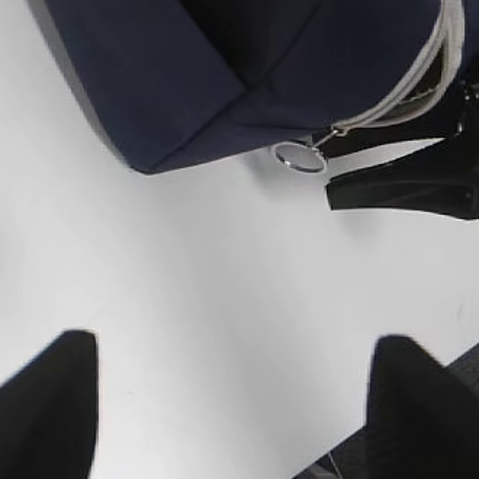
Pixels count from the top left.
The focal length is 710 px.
camera range to the bag @ (244, 10):
24.3 cm
the bag @ (244, 10) left-right offset from the gripper axis:
right by 0.2 cm
required vertical fingertip shift to the bag @ (244, 10), wrist frame:
up by 5.6 cm
